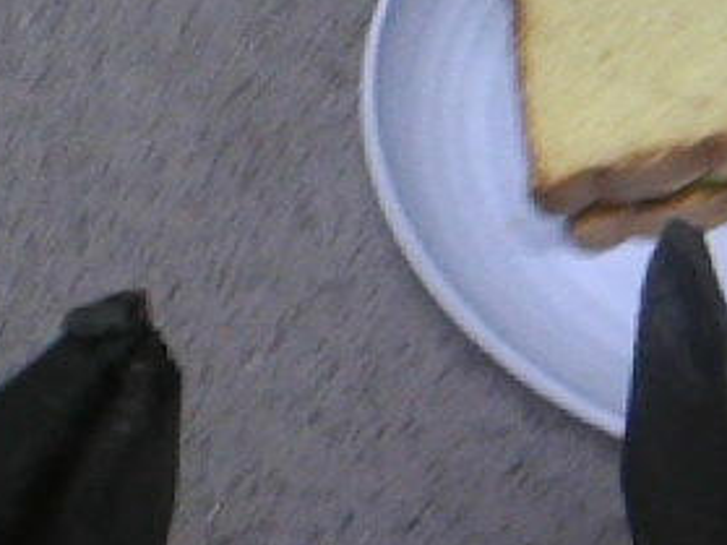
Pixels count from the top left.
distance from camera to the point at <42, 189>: 38.5 cm
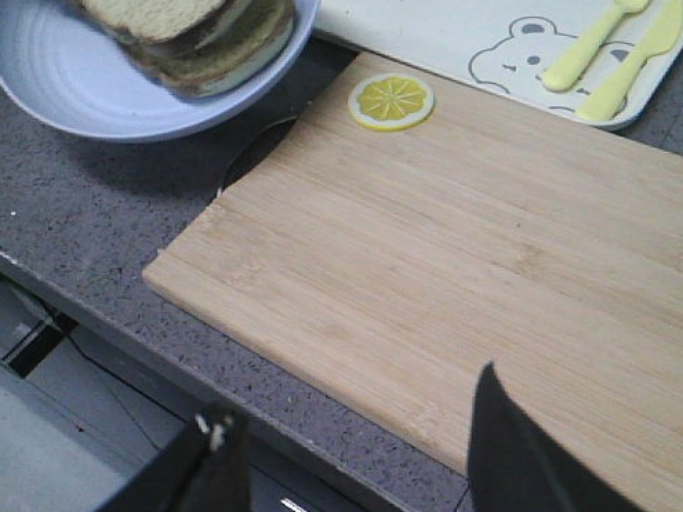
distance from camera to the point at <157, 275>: 39.5 cm
